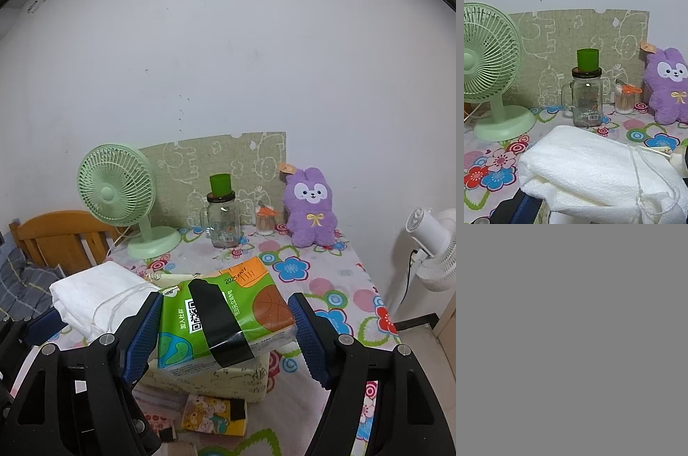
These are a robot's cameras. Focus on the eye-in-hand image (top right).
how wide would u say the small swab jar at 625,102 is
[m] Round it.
0.07 m.
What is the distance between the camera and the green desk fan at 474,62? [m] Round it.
0.36 m.
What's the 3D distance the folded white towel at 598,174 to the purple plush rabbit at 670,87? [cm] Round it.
51 cm.
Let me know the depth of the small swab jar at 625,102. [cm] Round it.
62 cm.
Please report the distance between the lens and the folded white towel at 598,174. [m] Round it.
0.10 m.
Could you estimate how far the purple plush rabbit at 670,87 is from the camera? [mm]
568 mm.
